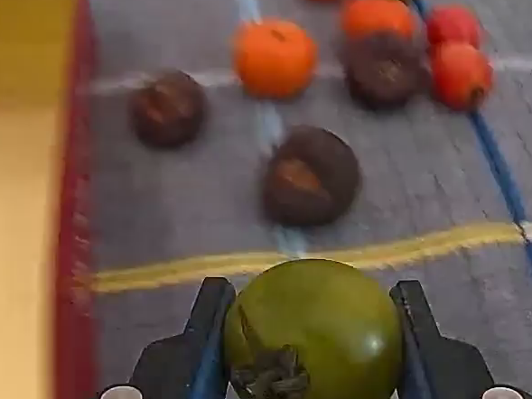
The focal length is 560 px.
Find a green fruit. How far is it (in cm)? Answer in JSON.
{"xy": [313, 330], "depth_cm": 9.4}
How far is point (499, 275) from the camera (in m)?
0.213
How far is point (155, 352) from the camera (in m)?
0.090
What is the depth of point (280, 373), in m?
0.092
